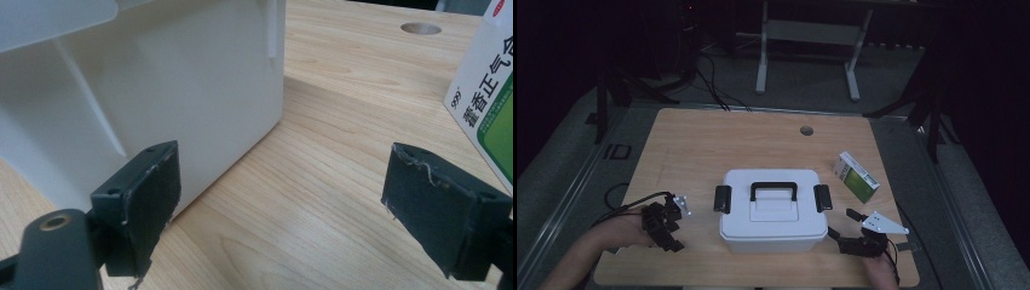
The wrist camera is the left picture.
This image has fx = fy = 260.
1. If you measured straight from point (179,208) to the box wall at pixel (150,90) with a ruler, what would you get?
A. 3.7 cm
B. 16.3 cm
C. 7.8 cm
C. 7.8 cm
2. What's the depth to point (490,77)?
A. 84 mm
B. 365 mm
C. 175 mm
C. 175 mm
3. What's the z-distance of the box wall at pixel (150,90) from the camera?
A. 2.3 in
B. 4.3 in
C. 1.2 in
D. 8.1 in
B. 4.3 in
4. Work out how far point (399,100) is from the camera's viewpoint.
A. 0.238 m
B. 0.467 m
A. 0.238 m
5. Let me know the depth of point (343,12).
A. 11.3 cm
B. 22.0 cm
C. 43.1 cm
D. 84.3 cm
C. 43.1 cm
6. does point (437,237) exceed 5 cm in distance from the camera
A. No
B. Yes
B. Yes
